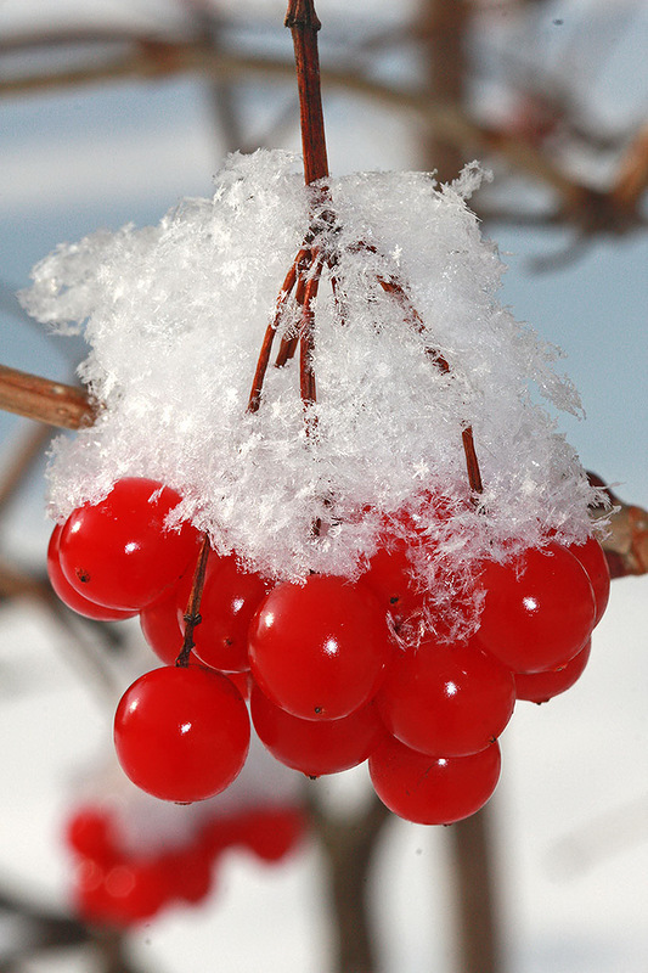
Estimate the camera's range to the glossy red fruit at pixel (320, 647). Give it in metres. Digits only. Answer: 0.098
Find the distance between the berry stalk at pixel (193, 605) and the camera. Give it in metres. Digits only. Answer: 0.101
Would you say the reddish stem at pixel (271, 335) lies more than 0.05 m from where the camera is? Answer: yes
